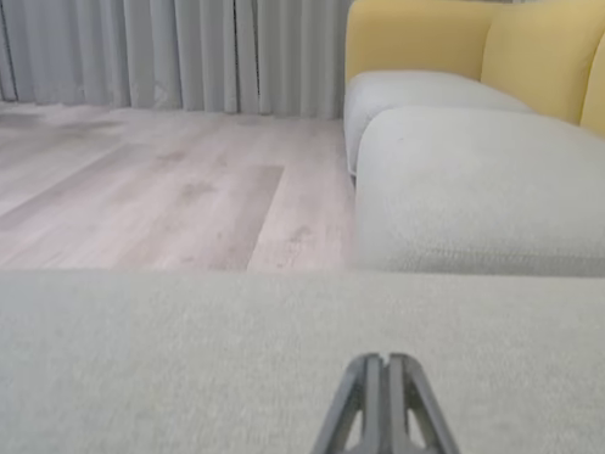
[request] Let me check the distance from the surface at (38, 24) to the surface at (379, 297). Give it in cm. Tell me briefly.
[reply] I'd say 379 cm.
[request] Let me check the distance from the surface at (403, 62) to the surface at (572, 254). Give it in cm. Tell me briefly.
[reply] I'd say 232 cm.
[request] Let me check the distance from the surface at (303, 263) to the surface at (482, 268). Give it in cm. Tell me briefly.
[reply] I'd say 87 cm.
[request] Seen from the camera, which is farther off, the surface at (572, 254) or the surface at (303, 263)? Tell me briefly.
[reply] That would be the surface at (303, 263).
